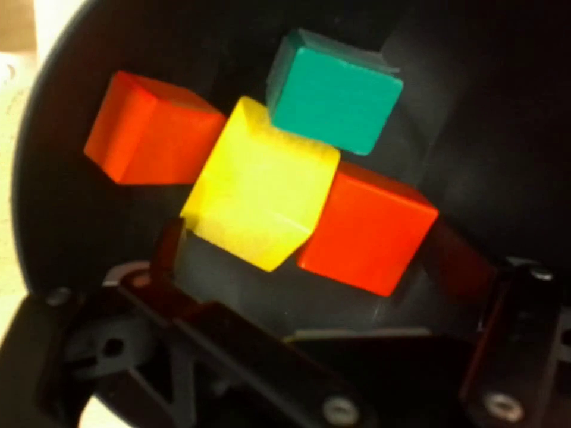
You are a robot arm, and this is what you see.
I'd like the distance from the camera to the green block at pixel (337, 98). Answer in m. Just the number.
0.13

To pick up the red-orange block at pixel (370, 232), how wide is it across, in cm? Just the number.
4

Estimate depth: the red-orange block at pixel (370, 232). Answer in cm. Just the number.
15

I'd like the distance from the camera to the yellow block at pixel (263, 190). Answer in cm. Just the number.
15

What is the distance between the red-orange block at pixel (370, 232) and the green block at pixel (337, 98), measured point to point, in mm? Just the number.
51

